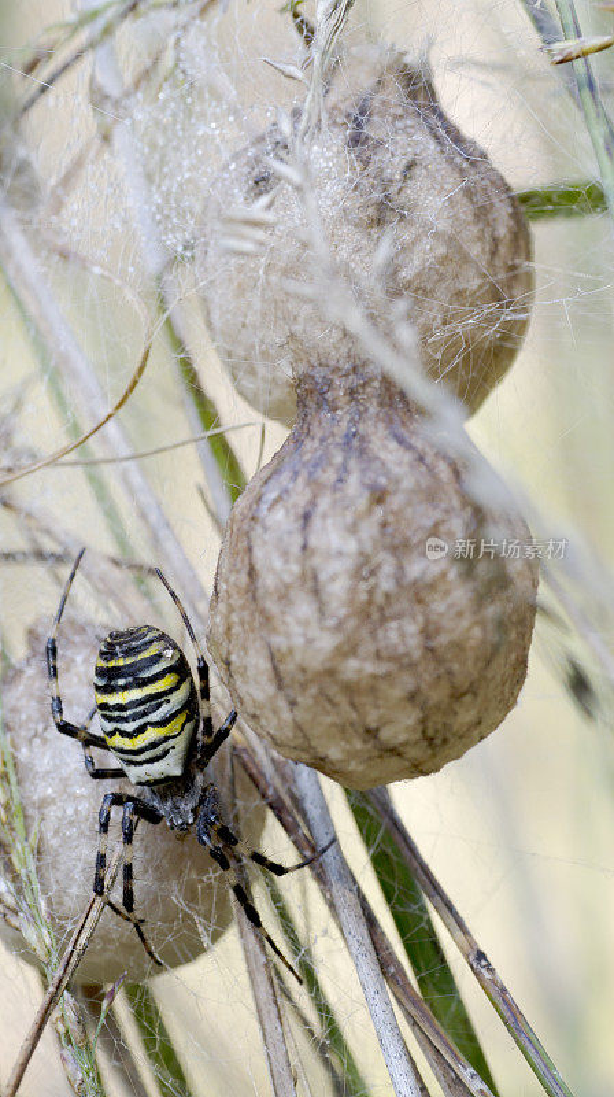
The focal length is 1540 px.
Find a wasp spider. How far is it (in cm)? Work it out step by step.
Pixel: (158, 750)
Endpoints: (80, 553), (298, 977)
Apparent size = sqrt((298 - 80)^2 + (977 - 553)^2) = 477 px
Real size ≈ 3.5 cm
Depth = focal length * real size / apparent size = 1540 * 3.5 / 477 = 11.3 cm
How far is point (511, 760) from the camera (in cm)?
14.0
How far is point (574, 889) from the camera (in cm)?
14.6
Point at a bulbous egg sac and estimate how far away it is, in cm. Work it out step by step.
Pixel: (369, 593)
Endpoints: (340, 370), (394, 778)
Apparent size = sqrt((394 - 340)^2 + (778 - 370)^2) = 412 px
Real size ≈ 2.5 cm
Depth = focal length * real size / apparent size = 1540 * 2.5 / 412 = 9.3 cm
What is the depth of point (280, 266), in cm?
9.9
